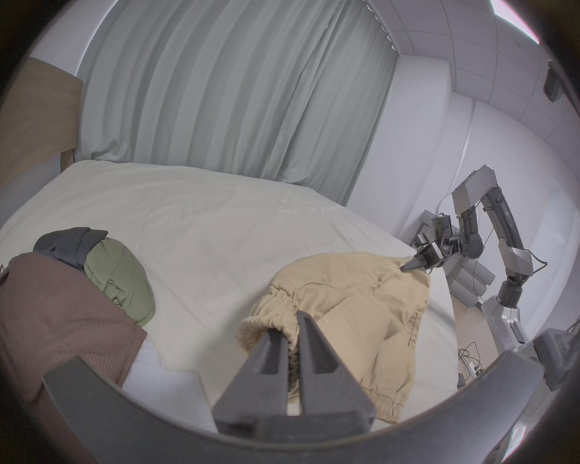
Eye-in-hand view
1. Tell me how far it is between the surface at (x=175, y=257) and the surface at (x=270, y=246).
About 21.0 centimetres.
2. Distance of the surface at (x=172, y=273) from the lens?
About 21.1 centimetres.
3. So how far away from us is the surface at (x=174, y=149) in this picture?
About 77.2 centimetres.
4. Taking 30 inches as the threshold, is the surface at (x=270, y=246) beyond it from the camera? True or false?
False.
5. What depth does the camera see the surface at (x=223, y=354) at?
About 14.4 centimetres.
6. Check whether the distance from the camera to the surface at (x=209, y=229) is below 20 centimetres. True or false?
False.
